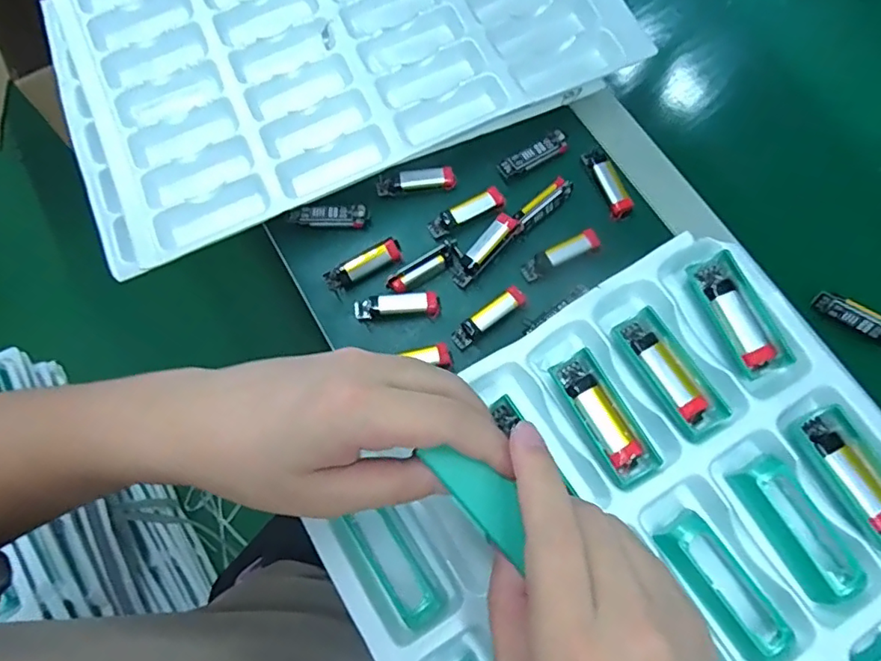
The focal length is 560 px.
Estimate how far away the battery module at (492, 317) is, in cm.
45.1
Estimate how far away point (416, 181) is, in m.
0.48
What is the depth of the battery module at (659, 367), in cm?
34.0
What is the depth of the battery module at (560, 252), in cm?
46.2
